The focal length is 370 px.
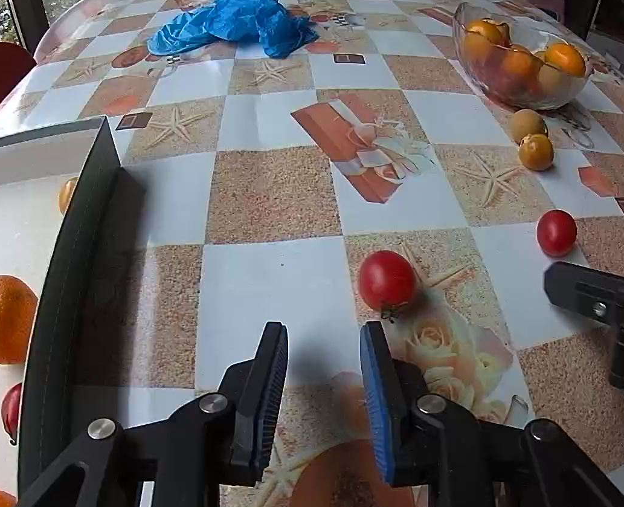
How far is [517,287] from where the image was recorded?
0.494 ft

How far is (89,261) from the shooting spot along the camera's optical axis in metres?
0.153

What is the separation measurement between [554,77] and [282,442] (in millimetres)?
277

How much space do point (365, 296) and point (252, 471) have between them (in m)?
0.085

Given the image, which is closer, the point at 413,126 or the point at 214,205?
the point at 214,205

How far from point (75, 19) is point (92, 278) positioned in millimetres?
1276

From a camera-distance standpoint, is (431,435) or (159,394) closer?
(431,435)

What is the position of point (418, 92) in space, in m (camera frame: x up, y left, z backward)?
(0.118, -0.078, -0.248)

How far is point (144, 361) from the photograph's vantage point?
0.429 feet

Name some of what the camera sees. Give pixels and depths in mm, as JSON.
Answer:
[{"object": "red tomato", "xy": [388, 280], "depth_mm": 131}]

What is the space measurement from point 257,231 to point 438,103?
16.7 cm

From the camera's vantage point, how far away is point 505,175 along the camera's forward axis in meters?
0.195

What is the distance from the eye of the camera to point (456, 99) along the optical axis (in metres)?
0.246

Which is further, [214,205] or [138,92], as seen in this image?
[138,92]

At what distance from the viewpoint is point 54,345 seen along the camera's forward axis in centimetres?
11.1

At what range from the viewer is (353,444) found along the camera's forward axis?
0.377 ft

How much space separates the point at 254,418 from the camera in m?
0.074

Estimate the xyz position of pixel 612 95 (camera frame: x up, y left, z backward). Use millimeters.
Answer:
(169, -326, -280)
